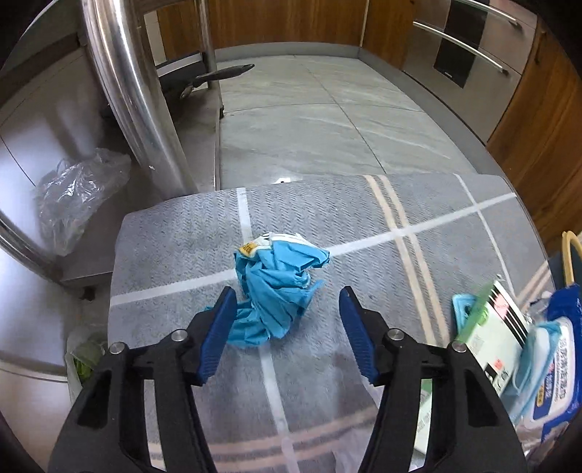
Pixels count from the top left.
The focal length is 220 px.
Query: Would you say the grey checked cloth seen at <364, 226> or the crumpled blue wrapper seen at <276, 284> is farther from the camera? Answer in a sentence.
Result: I think the grey checked cloth.
Query: Distance from camera to the spot at pixel <366, 277> minus distance to the steel rack post seen at <135, 102>: what is it? Report lengths in mm. Roughly is fine. Tell me briefly.
Result: Estimated 54 millimetres.
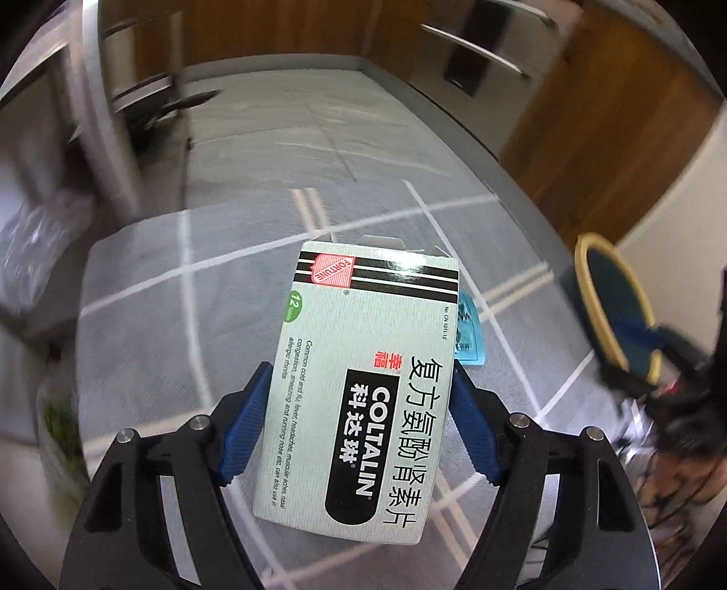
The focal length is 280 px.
Query: Would you say the spot at pixel <283, 222> or the spot at pixel <323, 381> is farther from the camera? Answer in a sentence.
Result: I think the spot at pixel <283, 222>.
Query: Distance from camera to the spot at pixel <327, 175> minus distance to the pale green Coltalin medicine box seen at <363, 386>: what is it? Report lengths in mm. Roughly is fine. Tell me briefly.
Result: Estimated 543 millimetres.
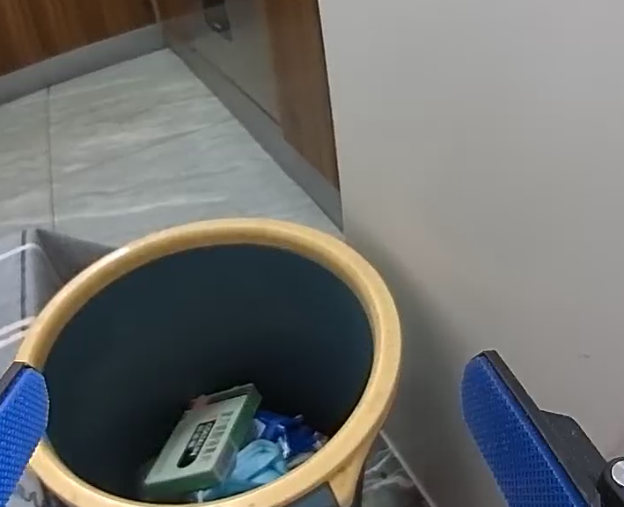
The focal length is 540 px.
Query: Would you say the spot at pixel <55, 321> or the spot at pixel <214, 301> is farther from the camera? Answer in a sentence.
Result: I think the spot at pixel <214, 301>.
Query: Distance from camera to the spot at pixel <385, 448> minus distance to the spot at pixel <514, 107>: what is it? Report lengths in mm. Roughly is fine. Tell me briefly.
Result: Estimated 323 millimetres.
